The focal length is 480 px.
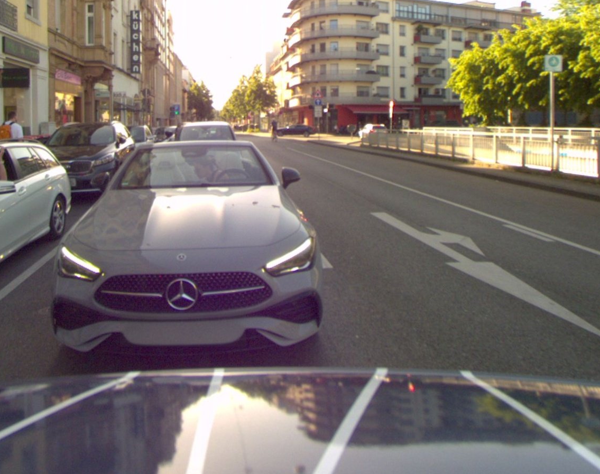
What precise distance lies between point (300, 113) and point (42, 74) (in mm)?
55241

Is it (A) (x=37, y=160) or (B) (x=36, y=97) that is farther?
(B) (x=36, y=97)

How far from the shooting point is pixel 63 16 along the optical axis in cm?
1819

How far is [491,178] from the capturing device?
47.5 ft

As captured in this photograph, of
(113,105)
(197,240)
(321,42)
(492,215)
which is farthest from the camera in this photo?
(321,42)

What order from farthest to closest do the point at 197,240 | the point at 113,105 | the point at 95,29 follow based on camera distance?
1. the point at 113,105
2. the point at 95,29
3. the point at 197,240

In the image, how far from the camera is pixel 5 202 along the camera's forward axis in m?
4.47

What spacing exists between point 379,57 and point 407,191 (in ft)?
175

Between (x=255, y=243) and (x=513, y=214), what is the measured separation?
7300 mm

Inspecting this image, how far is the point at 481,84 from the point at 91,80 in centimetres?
2544

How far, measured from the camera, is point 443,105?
2754 inches

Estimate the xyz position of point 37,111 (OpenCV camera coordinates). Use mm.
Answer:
(-9748, -4473, 16006)

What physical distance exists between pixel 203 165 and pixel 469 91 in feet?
112

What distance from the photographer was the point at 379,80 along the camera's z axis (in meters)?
61.0

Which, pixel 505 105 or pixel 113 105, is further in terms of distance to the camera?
pixel 505 105

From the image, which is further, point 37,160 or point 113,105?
point 113,105

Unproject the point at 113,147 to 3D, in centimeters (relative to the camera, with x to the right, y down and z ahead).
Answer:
(-416, -191, 1002)

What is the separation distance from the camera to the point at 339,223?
26.9ft

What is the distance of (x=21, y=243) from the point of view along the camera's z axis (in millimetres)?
5196

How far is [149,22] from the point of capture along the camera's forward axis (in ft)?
143

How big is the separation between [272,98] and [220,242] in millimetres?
76695

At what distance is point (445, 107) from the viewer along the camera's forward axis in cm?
7022

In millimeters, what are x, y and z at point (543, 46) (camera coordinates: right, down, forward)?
(13919, -11161, 29003)
